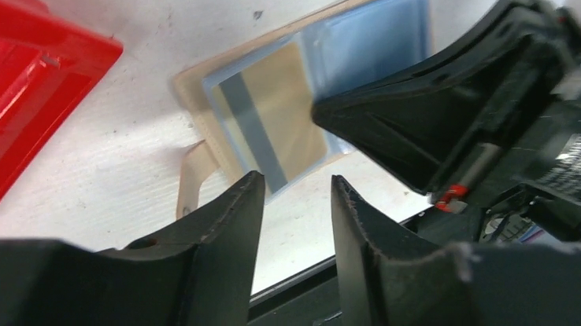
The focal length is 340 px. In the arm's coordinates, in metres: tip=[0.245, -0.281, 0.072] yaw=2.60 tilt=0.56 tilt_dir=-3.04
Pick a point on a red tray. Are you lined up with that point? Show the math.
Red tray: pixel (43, 59)
Going straight down, the gripper lands at: (249, 117)
Offset right in the picture ≈ -0.076 m
Offset up in the picture ≈ 0.059 m
Picture right, in the arm's axes = (cos(yaw), sin(yaw)) = (cos(2.60), sin(2.60)) = (-0.857, 0.516)
Picture up, in the arm's axes = (-sin(yaw), cos(yaw)) = (-0.516, -0.857)
Move = offset right × picture right + offset up × picture up = -0.076 × (-0.857, 0.516) + 0.059 × (-0.516, -0.857) = (0.035, -0.090) m
Target = tip + move = (0.245, -0.281) + (0.035, -0.090) = (0.280, -0.371) m
Length of the move = √(0.035² + (-0.090)²) = 0.097 m
Lined up (within 0.02 m)? 0.097 ≥ 0.02, so no
